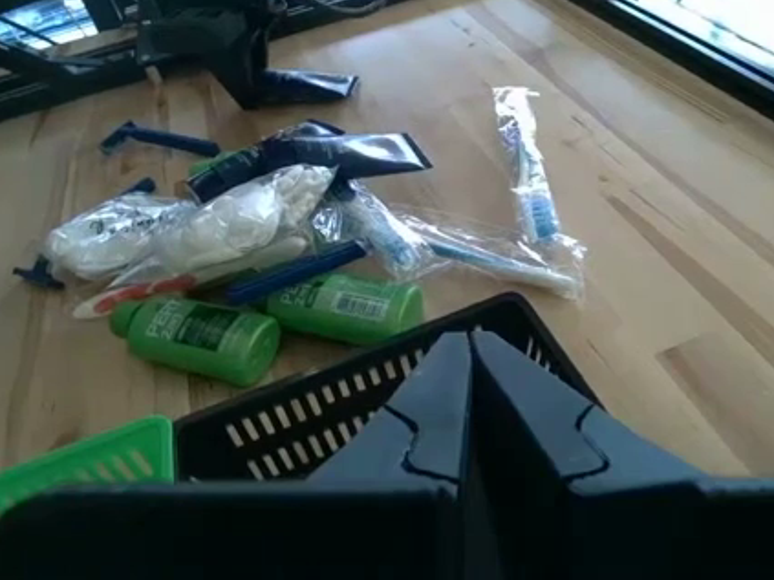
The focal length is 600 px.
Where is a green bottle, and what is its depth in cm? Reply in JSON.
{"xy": [211, 341], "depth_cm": 30.1}
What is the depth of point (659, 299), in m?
0.307
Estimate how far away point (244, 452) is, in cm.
24.2
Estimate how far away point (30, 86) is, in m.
0.591
